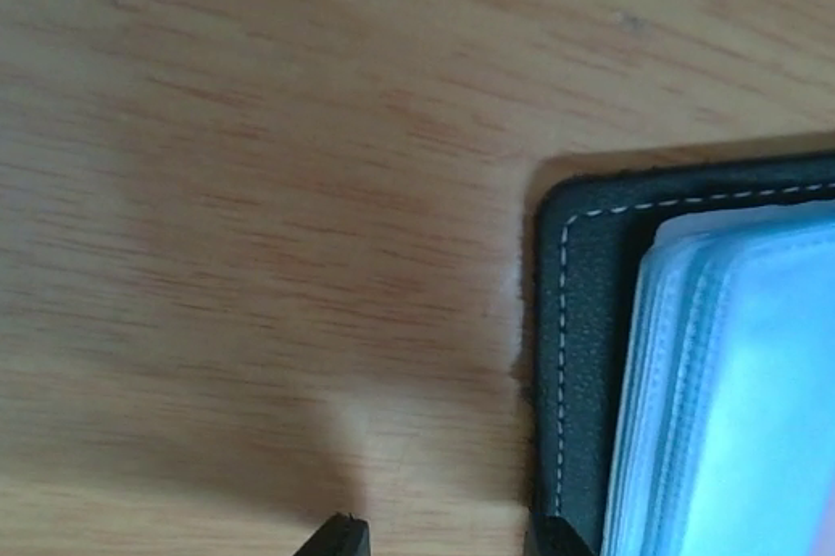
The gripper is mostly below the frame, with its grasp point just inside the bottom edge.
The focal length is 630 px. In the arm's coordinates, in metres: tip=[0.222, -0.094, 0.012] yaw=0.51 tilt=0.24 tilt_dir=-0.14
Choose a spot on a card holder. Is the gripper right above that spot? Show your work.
Card holder: at (600, 223)
Going straight down, the gripper lands at: (438, 511)
Error right in the image ≈ 0.019 m
Error up in the image ≈ 0.050 m
Image right, in the arm's axes = (cos(yaw), sin(yaw)) = (cos(0.51), sin(0.51)) = (0.873, 0.488)
Image up, in the arm's axes = (-sin(yaw), cos(yaw)) = (-0.488, 0.873)
Move = error right × image right + error up × image up = 0.019 × (0.873, 0.488) + 0.050 × (-0.488, 0.873) = (-0.008, 0.053) m
New position = tip + move = (0.222, -0.094) + (-0.008, 0.053) = (0.214, -0.041) m
Distance to move = √((-0.008)² + 0.053²) = 0.054 m
Lined up (within 0.02 m)? 0.054 ≥ 0.02, so no
